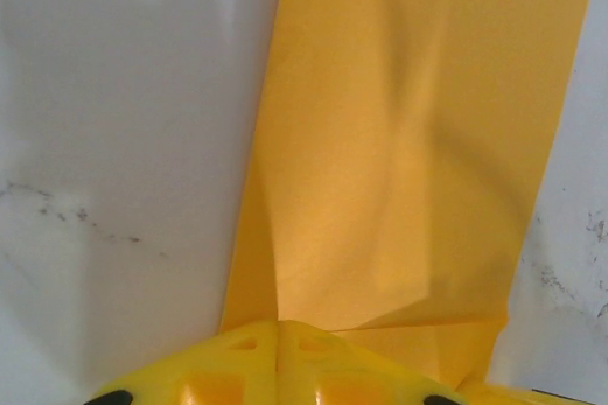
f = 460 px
### If the end effector should aim straight at the paper near (403, 135), what in-plane move is needed?
(1) right 2.7 centimeters / down 3.7 centimeters
(2) left 2.7 centimeters / down 3.7 centimeters
(3) right 2.7 centimeters / up 3.7 centimeters
(4) left 2.7 centimeters / up 3.7 centimeters
3

### How far ahead along the tool axis is the paper near (403, 135) from the TCP? Measure in centimetres.
2.6 centimeters

